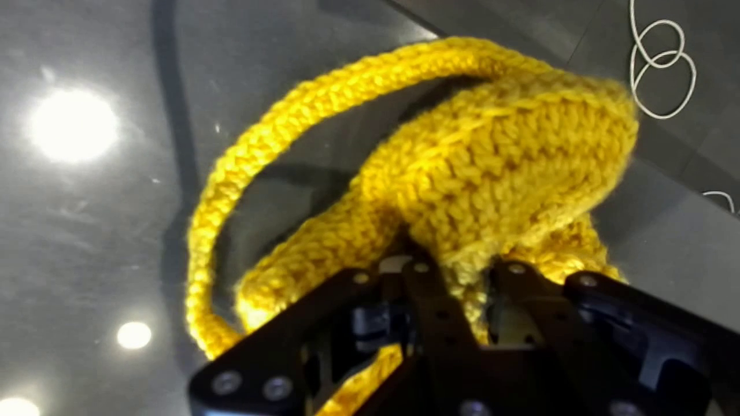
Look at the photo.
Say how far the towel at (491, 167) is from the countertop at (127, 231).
about 12.6 cm

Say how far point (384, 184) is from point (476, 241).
about 3.4 cm

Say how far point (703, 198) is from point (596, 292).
about 14.7 cm

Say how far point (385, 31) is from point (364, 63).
about 1.4 cm

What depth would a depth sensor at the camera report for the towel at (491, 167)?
about 12.5 cm

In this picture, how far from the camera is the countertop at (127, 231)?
about 15.0 cm

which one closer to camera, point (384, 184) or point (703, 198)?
point (384, 184)

